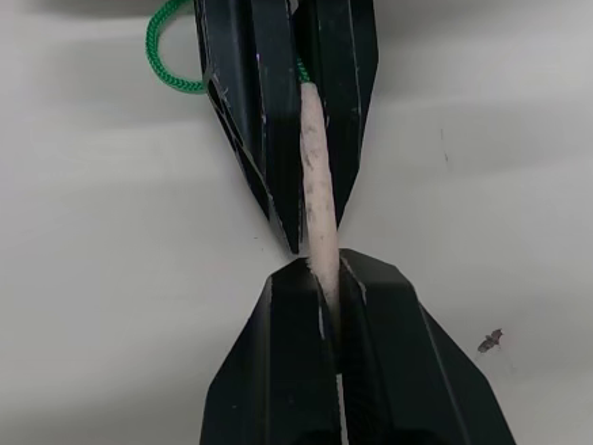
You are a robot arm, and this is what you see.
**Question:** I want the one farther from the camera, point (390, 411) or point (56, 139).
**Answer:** Point (56, 139).

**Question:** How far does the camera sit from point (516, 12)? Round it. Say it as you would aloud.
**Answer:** Sixteen centimetres.

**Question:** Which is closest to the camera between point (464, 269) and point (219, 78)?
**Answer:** Point (219, 78).

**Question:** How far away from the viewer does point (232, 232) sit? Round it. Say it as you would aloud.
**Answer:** Twelve centimetres.

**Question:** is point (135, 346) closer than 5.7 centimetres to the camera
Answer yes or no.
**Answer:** No.

